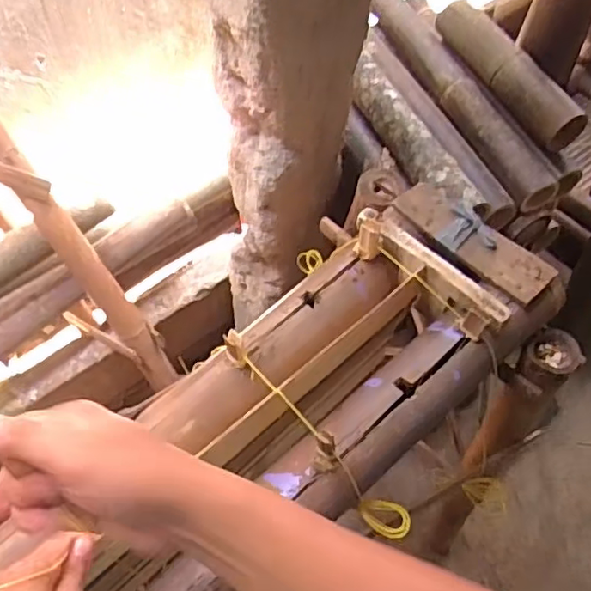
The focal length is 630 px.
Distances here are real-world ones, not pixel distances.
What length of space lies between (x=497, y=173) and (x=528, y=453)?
2.858 feet

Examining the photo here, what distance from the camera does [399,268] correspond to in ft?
2.18

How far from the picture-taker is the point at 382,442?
563 mm

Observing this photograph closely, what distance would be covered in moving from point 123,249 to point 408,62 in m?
0.63

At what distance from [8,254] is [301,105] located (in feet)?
1.83

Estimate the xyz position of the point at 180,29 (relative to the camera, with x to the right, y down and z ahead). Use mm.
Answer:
(-267, -620, 1491)

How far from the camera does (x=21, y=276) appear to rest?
3.561ft

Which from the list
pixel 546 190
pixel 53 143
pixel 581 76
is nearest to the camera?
pixel 546 190

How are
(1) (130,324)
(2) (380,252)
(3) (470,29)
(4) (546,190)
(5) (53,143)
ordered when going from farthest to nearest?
(5) (53,143)
(1) (130,324)
(3) (470,29)
(4) (546,190)
(2) (380,252)

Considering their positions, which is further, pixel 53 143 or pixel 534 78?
pixel 53 143

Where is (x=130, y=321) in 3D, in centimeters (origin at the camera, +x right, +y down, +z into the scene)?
(-30.1, 4.8, 115.4)

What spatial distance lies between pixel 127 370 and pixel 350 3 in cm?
80.9

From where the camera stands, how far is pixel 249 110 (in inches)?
33.71

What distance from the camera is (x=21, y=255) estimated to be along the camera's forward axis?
1.07m

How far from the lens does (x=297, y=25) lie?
720 millimetres

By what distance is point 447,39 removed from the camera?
105.3 cm

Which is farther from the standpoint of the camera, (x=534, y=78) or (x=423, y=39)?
(x=423, y=39)

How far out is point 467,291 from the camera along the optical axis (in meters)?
0.61

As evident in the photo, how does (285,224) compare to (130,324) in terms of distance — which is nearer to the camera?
(285,224)

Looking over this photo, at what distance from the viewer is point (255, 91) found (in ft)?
2.67

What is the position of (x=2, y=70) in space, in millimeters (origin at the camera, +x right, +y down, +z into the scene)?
(-591, -452, 1293)

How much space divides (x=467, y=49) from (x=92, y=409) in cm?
90.0

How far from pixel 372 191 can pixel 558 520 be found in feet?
3.70
